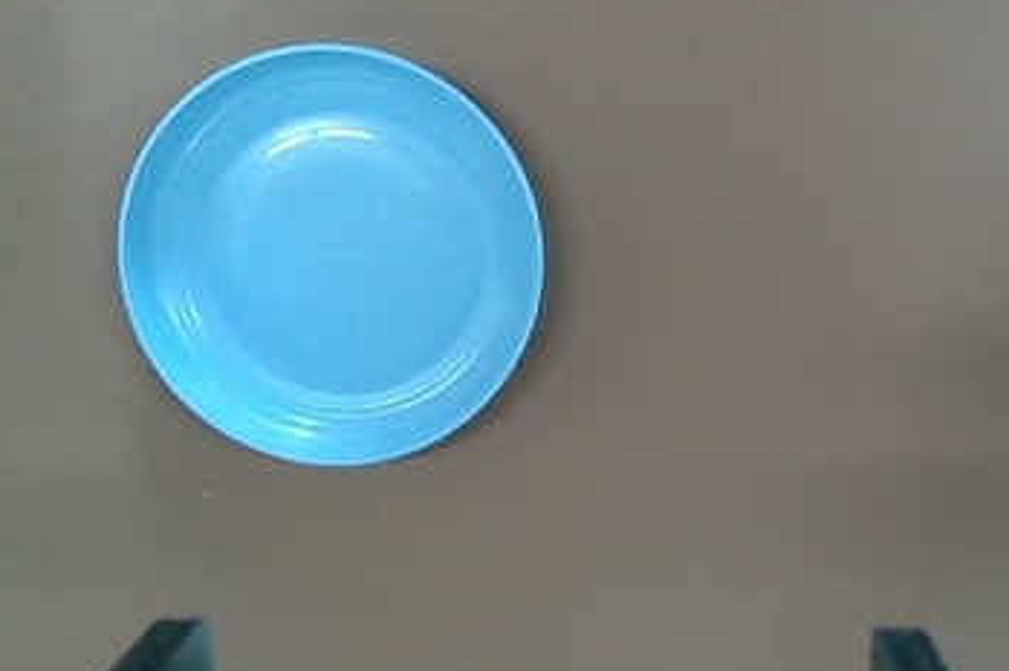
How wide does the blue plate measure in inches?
7.8 in
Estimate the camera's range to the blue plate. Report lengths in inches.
21.1 in
